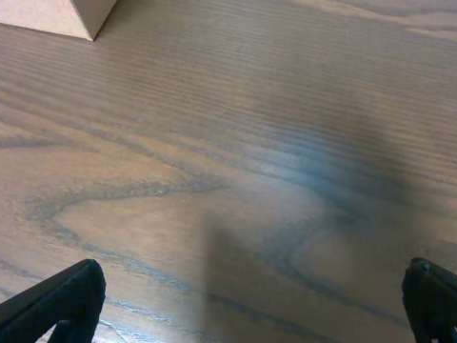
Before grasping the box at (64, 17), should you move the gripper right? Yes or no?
No.
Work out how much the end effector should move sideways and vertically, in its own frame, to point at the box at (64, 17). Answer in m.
0.136 m left, 0.080 m up.
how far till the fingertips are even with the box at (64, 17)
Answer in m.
Around 0.174 m.
